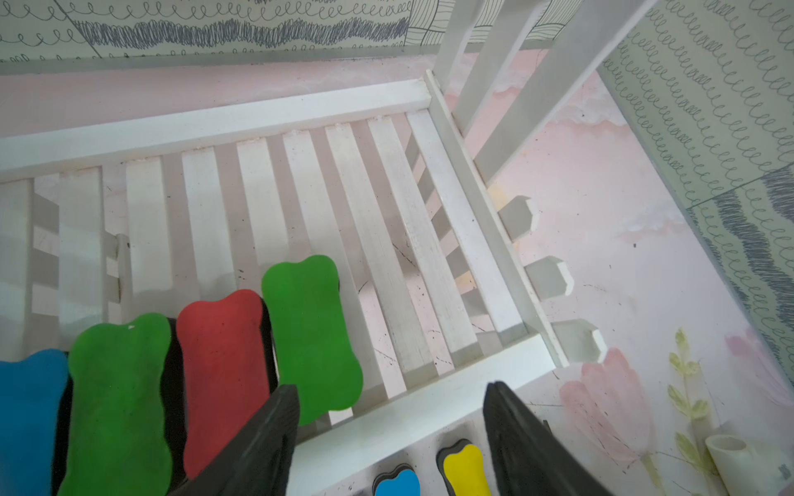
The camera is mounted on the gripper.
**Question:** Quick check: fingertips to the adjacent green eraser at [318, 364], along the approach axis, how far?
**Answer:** 3.0 centimetres.

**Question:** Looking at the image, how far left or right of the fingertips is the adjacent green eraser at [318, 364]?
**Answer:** Left by 3.5 centimetres.

